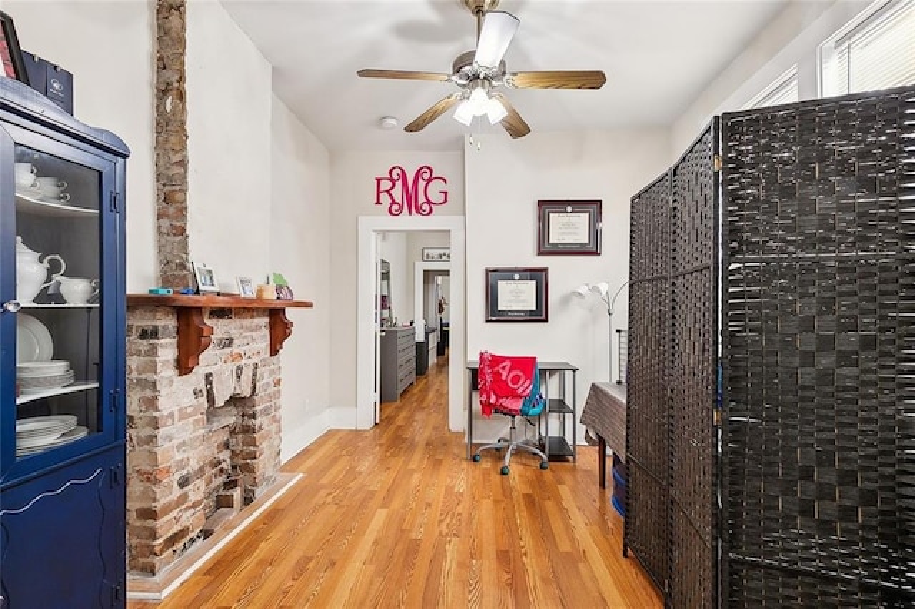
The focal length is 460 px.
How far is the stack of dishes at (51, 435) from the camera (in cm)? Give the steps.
Opposite edges: (16, 445), (88, 429)
Physical span ≈ 23.3 cm
Apparent span = √((88 − 16)² + (445 − 429)²) = 74 px
Depth = focal length × physical span / apparent span = 460 × 23.3 / 74 = 144.8 cm
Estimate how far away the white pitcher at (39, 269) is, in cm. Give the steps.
Opposite edges: (20, 236), (20, 305)
Physical span ≈ 21.0 cm
Apparent span = 305 − 236 = 69 px
Depth = focal length × physical span / apparent span = 460 × 21.0 / 69 = 140.0 cm
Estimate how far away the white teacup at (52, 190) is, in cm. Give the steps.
Opposite edges: (34, 188), (67, 188)
Physical span ≈ 10.4 cm
Apparent span = 67 − 34 = 33 px
Depth = focal length × physical span / apparent span = 460 × 10.4 / 33 = 145.0 cm
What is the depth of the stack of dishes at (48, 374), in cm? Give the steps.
Opposite edges: (16, 379), (73, 371)
Physical span ≈ 18.3 cm
Apparent span = √((73 − 16)² + (379 − 371)²) = 58 px
Depth = focal length × physical span / apparent span = 460 × 18.3 / 58 = 145.1 cm
